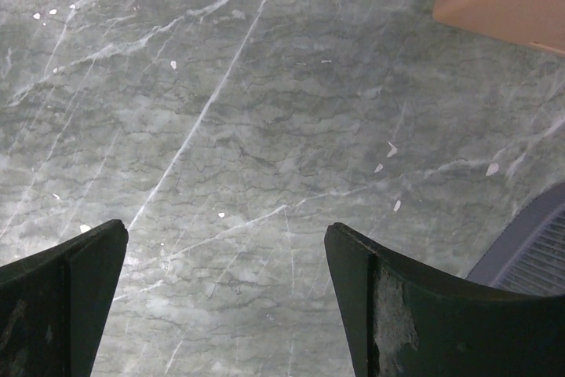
- What's the lateral misalignment of the perforated peach organizer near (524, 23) relative to the jaws (meters)?
- Just about 0.181 metres right.
- Tell me how much farther the gripper must advance to line up with the perforated peach organizer. I need it in meters.
- About 0.129 metres along the axis.
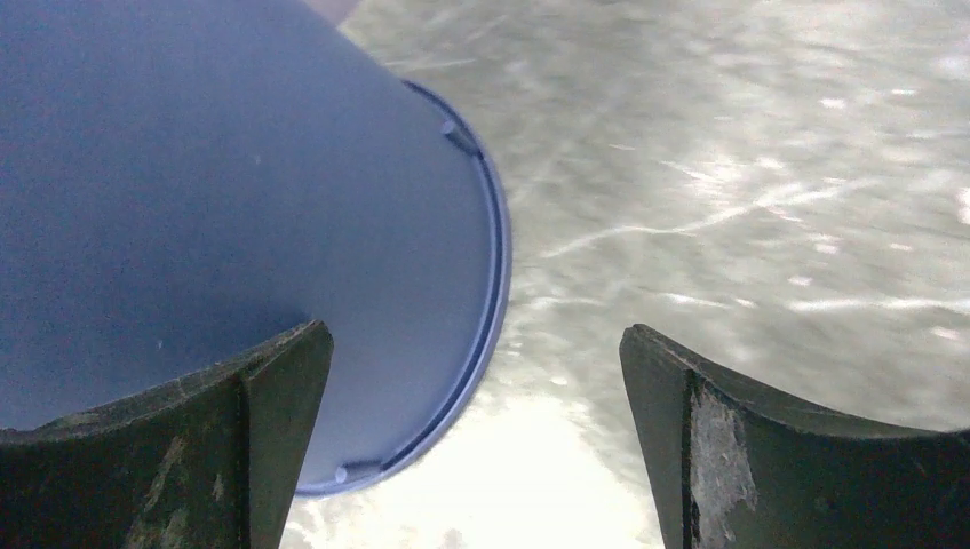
- What's the lateral misalignment of the blue container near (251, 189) relative to the jaws (meters)?
- Just about 0.058 metres left.
- Tell me how much farther the gripper must advance to line up with the blue container. I need it in meters.
- About 0.018 metres along the axis.
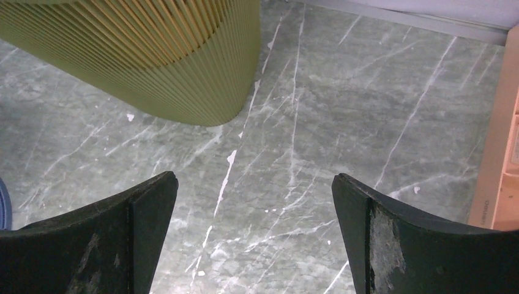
- What's the lateral misalignment of the orange desk organiser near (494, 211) relative to the jaws (meters)?
- Just about 0.280 metres right.
- Tell me how much farther the gripper must advance to line up with the large container near (166, 52). I need it in meters.
- About 0.095 metres along the axis.
